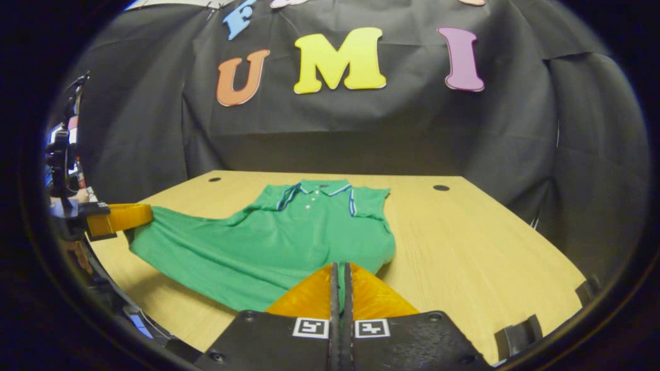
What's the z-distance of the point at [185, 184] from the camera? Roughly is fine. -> 72cm
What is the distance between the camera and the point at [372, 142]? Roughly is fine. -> 69cm
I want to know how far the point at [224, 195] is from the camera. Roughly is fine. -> 60cm
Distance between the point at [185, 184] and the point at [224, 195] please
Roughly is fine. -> 32cm
